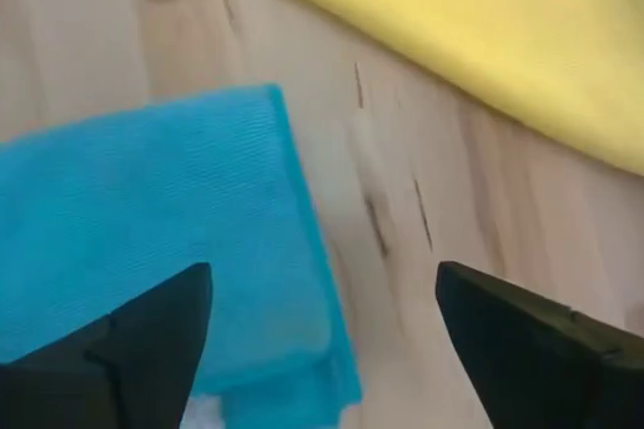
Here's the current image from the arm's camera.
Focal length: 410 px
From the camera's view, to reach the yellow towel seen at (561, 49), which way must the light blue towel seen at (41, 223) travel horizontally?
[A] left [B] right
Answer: B
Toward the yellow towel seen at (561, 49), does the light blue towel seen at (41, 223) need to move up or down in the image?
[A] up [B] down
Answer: A
